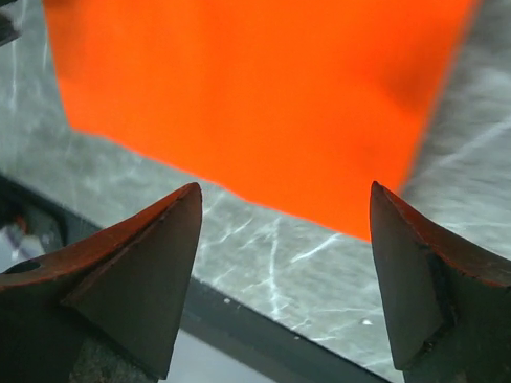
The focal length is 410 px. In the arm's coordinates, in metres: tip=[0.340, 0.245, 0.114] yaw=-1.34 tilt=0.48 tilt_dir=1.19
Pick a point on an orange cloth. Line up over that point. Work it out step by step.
Orange cloth: pixel (261, 41)
Going straight down, the gripper lands at: (348, 99)
Error right in the picture ≈ -0.049 m
Error up in the picture ≈ 0.023 m
Picture right, in the arm's axes = (cos(yaw), sin(yaw)) = (cos(-1.34), sin(-1.34)) = (0.229, -0.973)
Picture up, in the arm's axes = (-sin(yaw), cos(yaw)) = (0.973, 0.229)
Move = error right × picture right + error up × picture up = -0.049 × (0.229, -0.973) + 0.023 × (0.973, 0.229) = (0.011, 0.053) m
Target = tip + move = (0.340, 0.245) + (0.011, 0.053) = (0.351, 0.298) m
Distance to move = √(0.011² + 0.053²) = 0.054 m
Lined up to begin with (within 0.02 m)? 0.054 ≥ 0.02, so no
